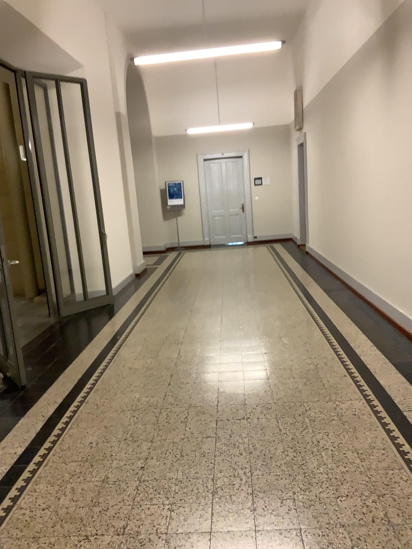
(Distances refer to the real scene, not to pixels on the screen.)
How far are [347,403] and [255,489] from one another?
1.10 metres

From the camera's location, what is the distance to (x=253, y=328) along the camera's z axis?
4.93 meters

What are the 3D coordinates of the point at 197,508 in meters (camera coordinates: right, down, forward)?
(-0.04, 1.17, 2.24)

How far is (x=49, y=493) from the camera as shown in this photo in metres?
2.43

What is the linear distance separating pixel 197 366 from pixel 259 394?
769 millimetres

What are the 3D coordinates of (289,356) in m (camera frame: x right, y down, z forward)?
(0.75, 0.78, 4.09)

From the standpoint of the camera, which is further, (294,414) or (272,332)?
(272,332)

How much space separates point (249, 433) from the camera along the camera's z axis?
2.87m

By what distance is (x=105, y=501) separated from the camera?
233 cm

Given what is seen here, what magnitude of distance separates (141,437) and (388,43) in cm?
415

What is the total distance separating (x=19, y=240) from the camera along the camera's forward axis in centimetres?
389

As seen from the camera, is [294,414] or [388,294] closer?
[294,414]

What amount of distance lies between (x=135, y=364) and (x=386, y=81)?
11.9 ft

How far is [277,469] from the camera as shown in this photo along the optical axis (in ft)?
8.14

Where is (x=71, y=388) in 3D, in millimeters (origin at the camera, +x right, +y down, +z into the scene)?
(-1094, 976, 3740)

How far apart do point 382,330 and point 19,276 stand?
341 cm

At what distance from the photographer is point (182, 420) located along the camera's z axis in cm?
308

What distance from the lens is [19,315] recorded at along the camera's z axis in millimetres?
3814

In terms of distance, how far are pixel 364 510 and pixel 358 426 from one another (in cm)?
76

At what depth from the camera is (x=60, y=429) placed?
3090 millimetres
